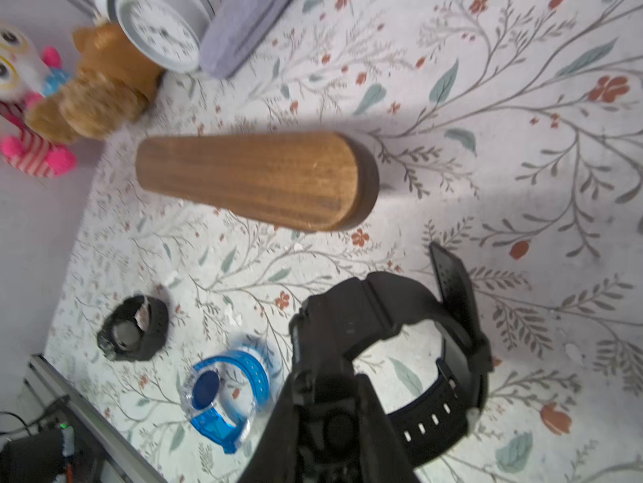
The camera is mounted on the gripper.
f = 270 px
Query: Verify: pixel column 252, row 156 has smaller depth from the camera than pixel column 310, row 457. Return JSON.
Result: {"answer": false}
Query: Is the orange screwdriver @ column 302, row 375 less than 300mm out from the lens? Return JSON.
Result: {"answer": null}
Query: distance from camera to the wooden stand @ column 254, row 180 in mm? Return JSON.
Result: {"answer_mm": 166}
